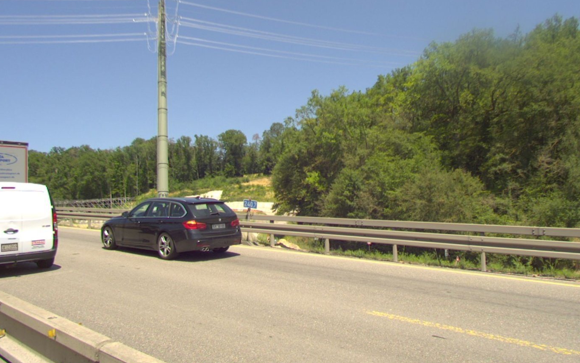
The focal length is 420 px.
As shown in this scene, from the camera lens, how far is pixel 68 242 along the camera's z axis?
7164 mm

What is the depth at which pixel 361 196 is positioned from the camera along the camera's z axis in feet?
165

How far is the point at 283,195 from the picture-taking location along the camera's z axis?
250 ft

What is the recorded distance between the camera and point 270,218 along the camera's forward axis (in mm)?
9462

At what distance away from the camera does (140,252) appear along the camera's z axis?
10640 millimetres

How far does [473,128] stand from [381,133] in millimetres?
12567

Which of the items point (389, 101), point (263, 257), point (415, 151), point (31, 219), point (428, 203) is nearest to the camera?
point (31, 219)

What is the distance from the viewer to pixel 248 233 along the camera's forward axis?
904cm

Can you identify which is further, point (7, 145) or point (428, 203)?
point (428, 203)

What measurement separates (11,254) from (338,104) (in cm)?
5878

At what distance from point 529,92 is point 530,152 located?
711 cm

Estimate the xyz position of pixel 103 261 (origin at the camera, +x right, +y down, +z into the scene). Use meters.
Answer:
(-4.34, 1.80, 9.83)

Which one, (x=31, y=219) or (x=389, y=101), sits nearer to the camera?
(x=31, y=219)

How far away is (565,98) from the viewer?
45.5m

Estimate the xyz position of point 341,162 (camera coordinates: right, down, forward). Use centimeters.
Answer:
(754, -264, 6166)

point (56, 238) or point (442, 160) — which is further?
point (442, 160)

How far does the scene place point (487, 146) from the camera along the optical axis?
54.1m

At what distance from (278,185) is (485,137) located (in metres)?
34.3

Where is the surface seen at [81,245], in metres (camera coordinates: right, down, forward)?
(-3.65, 1.09, 7.38)

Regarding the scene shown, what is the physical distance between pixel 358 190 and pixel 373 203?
3377 millimetres

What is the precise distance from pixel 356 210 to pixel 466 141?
61.6 ft

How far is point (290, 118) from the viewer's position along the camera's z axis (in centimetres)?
7053

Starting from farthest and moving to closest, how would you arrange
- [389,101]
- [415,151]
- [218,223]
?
1. [389,101]
2. [415,151]
3. [218,223]
